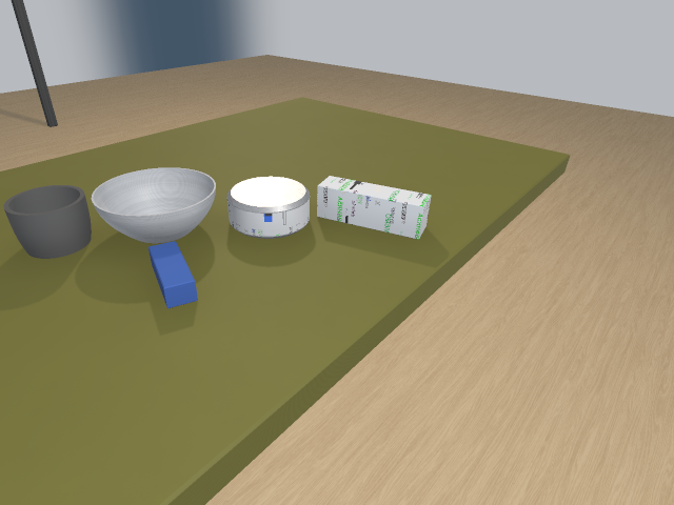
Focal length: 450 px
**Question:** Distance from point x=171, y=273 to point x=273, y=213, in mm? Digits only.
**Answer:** 117

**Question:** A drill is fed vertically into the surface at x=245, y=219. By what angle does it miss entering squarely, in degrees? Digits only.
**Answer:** 90

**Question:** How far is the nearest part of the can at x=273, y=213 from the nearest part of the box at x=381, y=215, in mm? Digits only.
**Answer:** 9

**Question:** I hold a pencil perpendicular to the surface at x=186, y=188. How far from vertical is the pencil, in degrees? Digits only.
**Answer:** 59

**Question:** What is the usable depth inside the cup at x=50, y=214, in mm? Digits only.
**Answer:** 40

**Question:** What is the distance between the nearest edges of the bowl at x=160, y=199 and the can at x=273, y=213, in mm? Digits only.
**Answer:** 12

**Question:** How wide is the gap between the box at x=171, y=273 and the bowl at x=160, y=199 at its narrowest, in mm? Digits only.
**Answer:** 15

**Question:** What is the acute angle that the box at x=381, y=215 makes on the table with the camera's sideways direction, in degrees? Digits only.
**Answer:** 23

